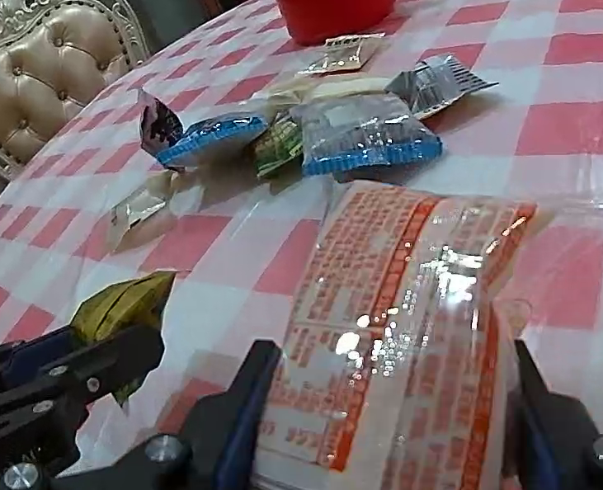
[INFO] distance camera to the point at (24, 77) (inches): 41
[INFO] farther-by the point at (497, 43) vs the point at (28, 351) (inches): 7
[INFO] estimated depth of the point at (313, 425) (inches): 3
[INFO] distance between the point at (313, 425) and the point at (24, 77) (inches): 49
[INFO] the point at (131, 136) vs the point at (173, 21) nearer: point at (131, 136)
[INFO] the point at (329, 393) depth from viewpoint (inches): 3
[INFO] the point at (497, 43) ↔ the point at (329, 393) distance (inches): 14
